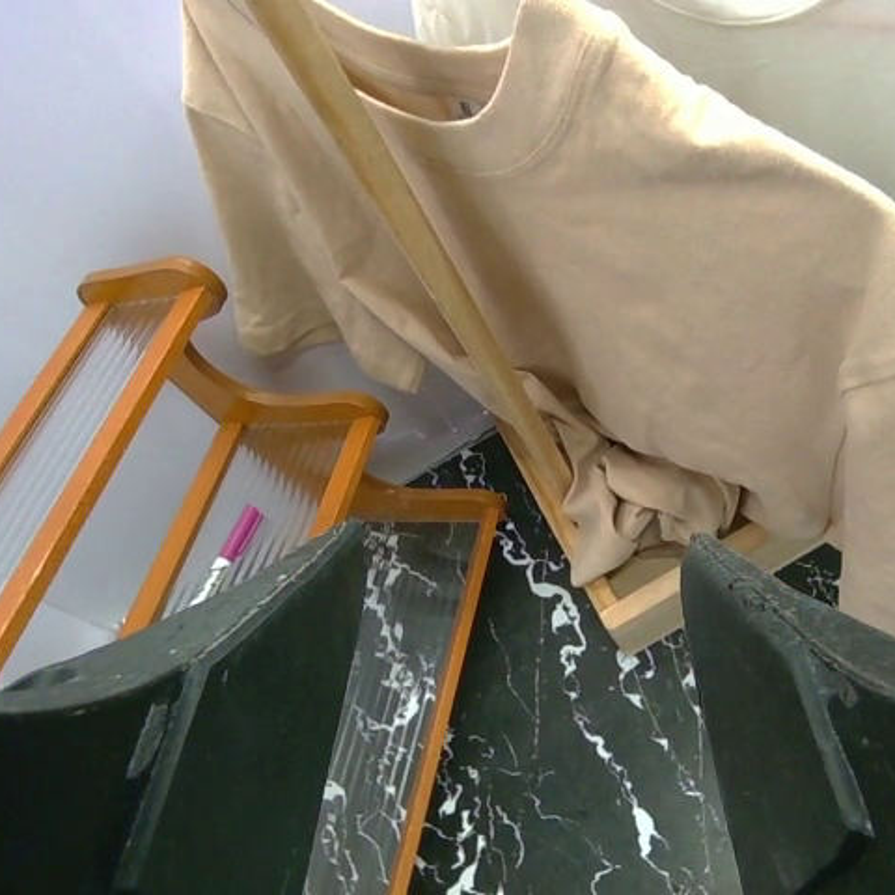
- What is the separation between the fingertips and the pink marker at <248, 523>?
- Distance is 0.397 metres.
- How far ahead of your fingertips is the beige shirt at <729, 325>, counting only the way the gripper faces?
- That'd be 0.124 metres.
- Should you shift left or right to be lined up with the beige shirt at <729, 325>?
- right
